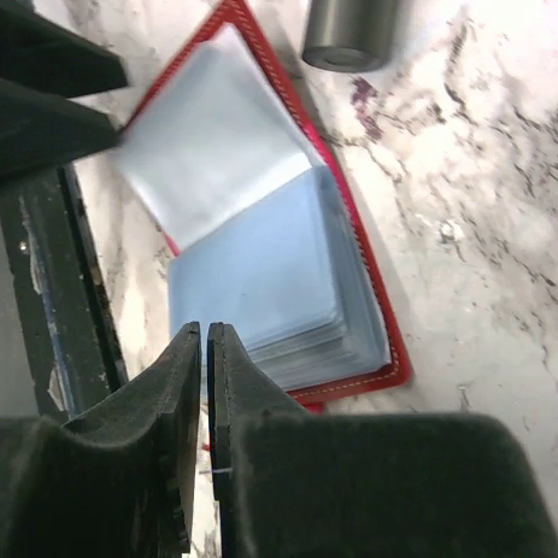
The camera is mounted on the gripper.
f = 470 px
(1) In the approach direction, what's the distance between the fingertips and the red cover @ (x=231, y=12)?
Solution: about 108 mm
(2) In the direction the fingers point, how far is the dark cylinder @ (x=352, y=15) ahead of the jaws?
Solution: about 73 mm
(3) Should the TCP slide left or right to align with the dark cylinder @ (x=352, y=15)?
Solution: right
